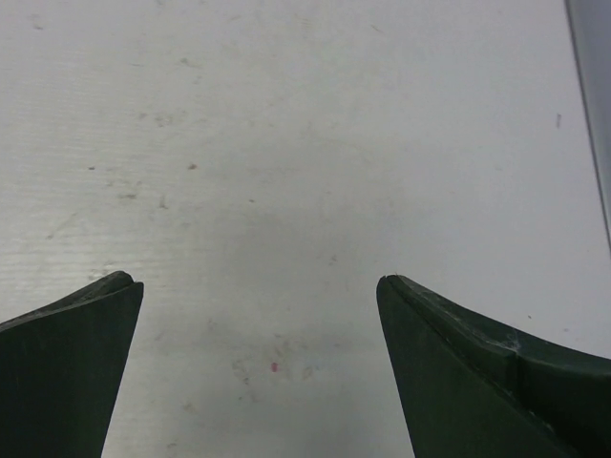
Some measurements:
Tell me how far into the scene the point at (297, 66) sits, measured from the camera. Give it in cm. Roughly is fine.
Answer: 29 cm
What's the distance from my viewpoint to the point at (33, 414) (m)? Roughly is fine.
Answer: 0.08 m
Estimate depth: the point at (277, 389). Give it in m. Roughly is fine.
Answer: 0.24 m
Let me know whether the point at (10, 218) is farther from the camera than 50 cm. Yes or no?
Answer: No
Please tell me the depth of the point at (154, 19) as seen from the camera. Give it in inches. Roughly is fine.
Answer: 11 in
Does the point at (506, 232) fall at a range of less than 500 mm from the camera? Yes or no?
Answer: Yes
